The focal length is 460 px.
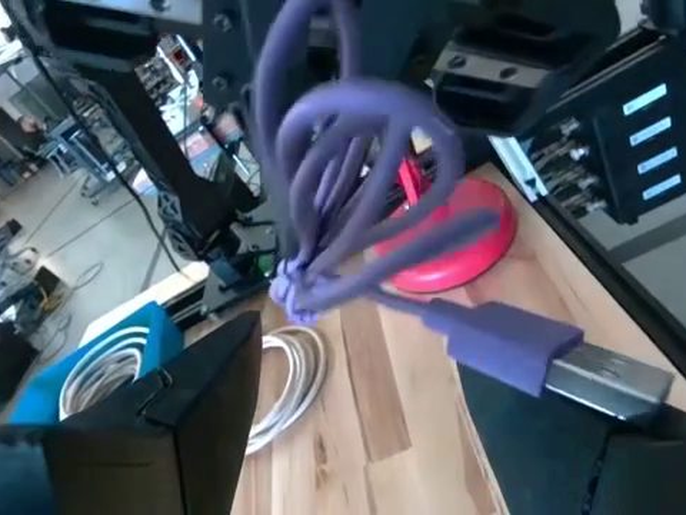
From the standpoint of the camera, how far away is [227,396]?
7.6cm

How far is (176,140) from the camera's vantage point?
1.682ft

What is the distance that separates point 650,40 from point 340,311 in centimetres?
39.2

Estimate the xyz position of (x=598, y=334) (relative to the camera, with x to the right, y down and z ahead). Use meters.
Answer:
(0.191, 0.057, 0.354)

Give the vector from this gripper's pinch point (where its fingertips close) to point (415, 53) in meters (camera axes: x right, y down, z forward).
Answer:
(0.017, -0.081, 0.031)

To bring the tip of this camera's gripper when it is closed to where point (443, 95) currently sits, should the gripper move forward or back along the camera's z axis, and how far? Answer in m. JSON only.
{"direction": "forward", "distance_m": 0.081}

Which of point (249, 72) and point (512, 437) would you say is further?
point (249, 72)

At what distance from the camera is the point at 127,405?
63 millimetres

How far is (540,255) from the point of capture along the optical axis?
1.448ft

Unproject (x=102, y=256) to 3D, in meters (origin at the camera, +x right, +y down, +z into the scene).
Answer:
(-2.220, -0.006, 4.141)

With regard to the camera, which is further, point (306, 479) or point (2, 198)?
point (2, 198)

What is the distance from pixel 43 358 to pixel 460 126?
380.1 centimetres

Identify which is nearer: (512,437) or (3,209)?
(512,437)

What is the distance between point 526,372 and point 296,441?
15.05 inches

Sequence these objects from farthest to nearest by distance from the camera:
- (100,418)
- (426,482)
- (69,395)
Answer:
(69,395), (426,482), (100,418)

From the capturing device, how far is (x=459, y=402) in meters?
0.367

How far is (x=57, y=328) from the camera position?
346.1 centimetres

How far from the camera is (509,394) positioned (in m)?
0.084

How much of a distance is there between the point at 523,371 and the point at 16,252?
17.214 feet

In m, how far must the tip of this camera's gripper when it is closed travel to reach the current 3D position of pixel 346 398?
0.340

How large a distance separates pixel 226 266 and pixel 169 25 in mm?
498

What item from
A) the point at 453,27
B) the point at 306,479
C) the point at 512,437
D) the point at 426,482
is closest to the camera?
the point at 512,437

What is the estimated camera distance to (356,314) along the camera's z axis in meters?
0.516

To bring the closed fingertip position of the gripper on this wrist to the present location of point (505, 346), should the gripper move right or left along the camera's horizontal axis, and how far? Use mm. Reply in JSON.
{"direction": "right", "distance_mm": 24}

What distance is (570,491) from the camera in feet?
0.221

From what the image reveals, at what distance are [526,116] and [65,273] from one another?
5.018 meters

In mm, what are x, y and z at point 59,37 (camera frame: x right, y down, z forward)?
(-95, -73, 149)
